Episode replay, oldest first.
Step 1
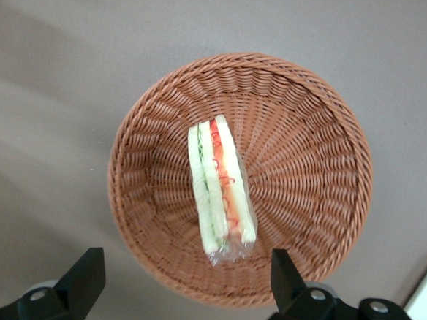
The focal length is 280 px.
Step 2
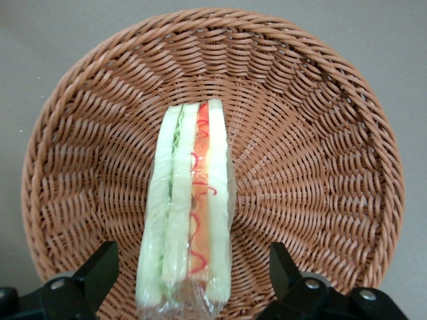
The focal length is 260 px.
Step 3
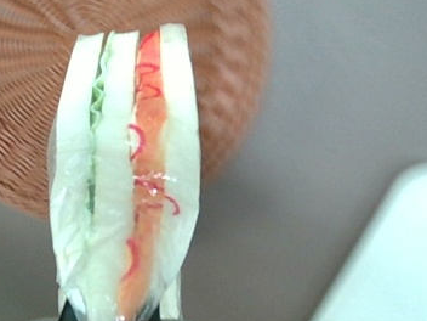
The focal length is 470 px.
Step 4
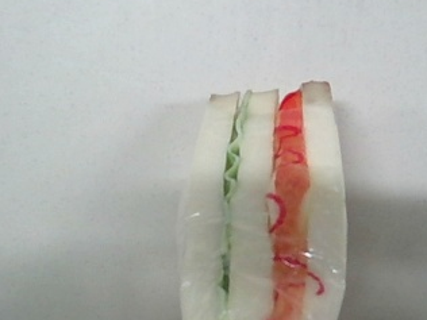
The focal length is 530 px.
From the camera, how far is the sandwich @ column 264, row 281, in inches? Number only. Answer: 5.5
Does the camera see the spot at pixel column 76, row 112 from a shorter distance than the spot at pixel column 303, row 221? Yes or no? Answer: no
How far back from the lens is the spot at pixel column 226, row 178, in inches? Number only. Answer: 6.4
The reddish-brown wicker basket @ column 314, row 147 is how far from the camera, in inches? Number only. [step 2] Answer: 9.3
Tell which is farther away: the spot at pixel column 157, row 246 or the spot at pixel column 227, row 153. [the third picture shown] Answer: spot at pixel column 227, row 153
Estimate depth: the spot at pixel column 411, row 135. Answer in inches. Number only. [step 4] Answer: 8.9
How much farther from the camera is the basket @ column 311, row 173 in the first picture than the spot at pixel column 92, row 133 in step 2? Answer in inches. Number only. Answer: 5.1
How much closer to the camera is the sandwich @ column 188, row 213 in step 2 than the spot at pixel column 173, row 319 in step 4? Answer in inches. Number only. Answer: 4.0
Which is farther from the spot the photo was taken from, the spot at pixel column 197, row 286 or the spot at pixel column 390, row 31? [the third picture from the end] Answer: spot at pixel column 390, row 31
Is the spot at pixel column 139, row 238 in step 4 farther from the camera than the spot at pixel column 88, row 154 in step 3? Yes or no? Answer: yes
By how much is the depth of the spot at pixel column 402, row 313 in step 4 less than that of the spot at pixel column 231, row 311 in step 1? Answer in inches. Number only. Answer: 6.6
